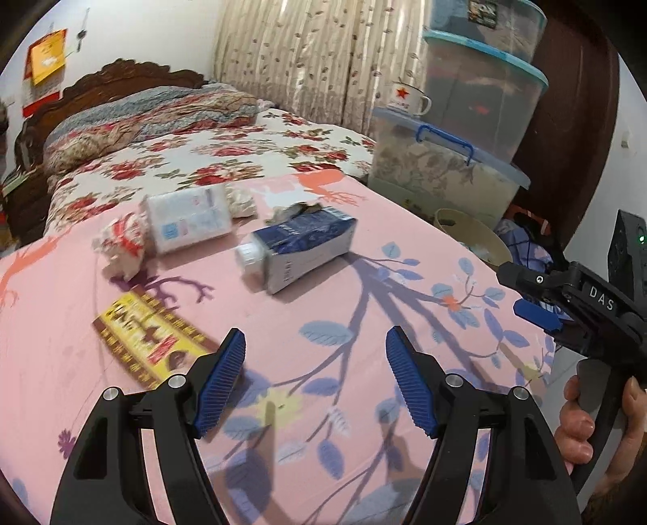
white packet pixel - [188, 218]
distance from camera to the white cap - 216 millimetres
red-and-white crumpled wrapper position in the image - [121, 242]
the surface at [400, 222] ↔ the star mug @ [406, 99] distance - 396 millimetres
